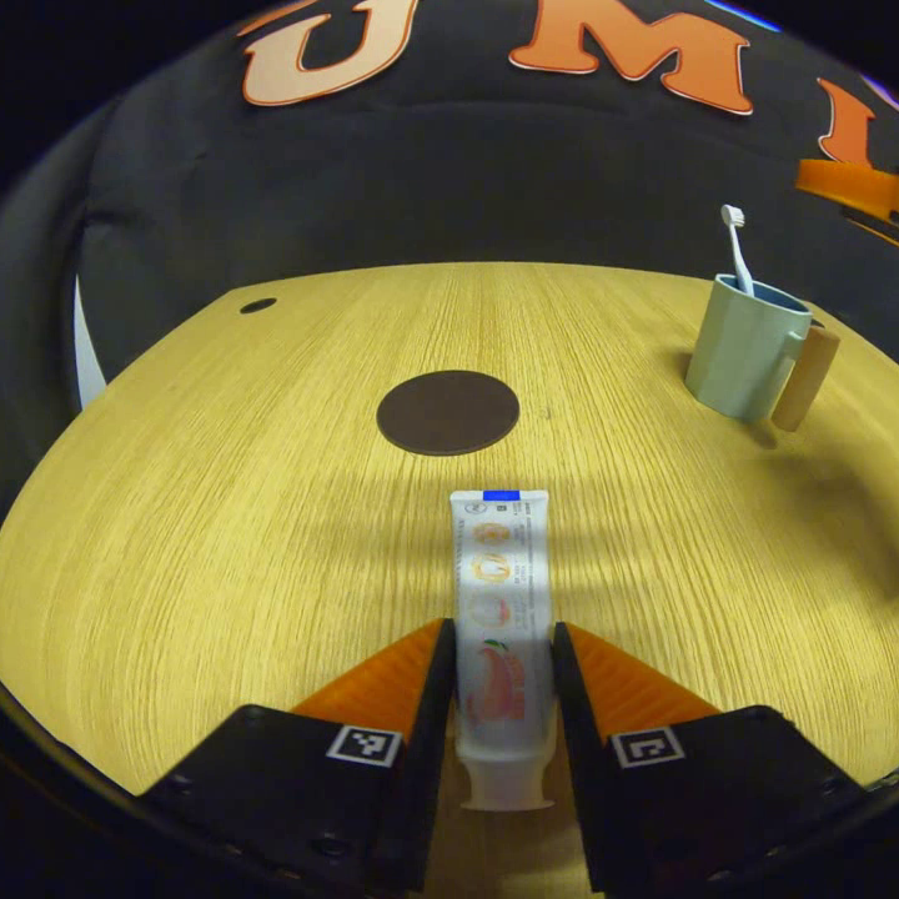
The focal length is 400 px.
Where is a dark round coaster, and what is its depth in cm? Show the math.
Location: (448, 412)
Edge pixels: (377, 413), (520, 413)
Apparent size = 520 - 377 = 143 px
Physical size: about 9.8 cm
Depth = focal length * physical size / apparent size = 400 * 9.8 / 143 = 27.4 cm
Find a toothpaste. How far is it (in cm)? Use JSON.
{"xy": [501, 599], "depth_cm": 13.5}
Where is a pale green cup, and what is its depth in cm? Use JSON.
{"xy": [746, 350], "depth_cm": 23.4}
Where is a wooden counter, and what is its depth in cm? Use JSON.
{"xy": [205, 525], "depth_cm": 18.6}
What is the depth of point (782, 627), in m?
0.15
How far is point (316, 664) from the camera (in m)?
0.14
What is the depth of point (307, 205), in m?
0.42
